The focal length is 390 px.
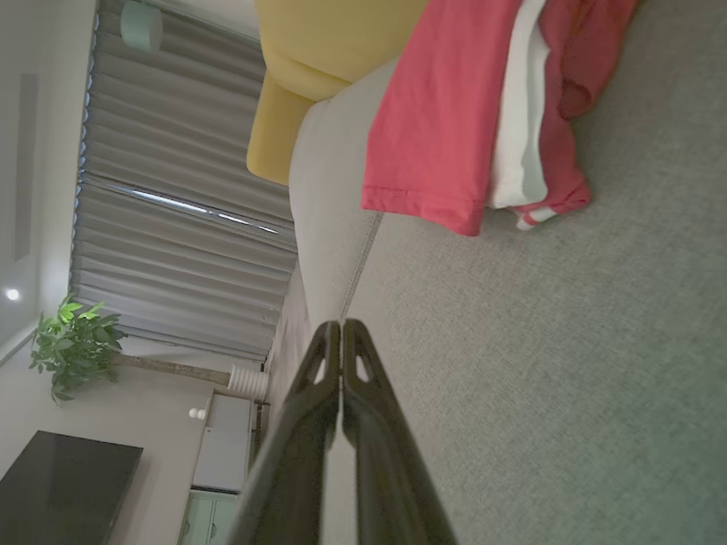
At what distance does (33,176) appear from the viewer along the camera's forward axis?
3.110m

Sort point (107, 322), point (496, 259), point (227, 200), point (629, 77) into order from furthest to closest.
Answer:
point (227, 200) > point (107, 322) > point (496, 259) > point (629, 77)

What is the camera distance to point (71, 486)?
216.7cm

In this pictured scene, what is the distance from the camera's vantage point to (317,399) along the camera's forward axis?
2.92 inches

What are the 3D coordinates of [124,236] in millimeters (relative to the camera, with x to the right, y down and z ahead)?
(-2229, -342, 3542)

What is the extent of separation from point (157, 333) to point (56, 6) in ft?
9.368

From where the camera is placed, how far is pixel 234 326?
13.284ft

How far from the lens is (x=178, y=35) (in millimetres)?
3108

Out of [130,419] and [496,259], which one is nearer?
[496,259]

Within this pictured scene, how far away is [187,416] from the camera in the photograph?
3129 mm

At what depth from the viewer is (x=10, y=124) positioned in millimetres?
2709

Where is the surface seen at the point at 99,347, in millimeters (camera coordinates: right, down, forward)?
(-2207, 625, 3080)

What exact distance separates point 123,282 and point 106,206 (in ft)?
2.424

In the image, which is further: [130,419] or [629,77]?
[130,419]

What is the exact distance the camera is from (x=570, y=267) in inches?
6.45

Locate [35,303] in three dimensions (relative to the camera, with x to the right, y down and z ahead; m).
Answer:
(-3.182, 0.296, 3.538)

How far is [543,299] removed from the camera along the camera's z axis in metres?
0.172

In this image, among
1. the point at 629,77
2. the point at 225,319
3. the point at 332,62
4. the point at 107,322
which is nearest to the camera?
the point at 629,77

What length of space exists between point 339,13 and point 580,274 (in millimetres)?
731

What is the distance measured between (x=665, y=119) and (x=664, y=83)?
0.015 metres

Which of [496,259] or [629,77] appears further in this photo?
[496,259]

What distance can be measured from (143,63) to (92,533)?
3.368 meters

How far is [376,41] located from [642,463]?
33.22 inches
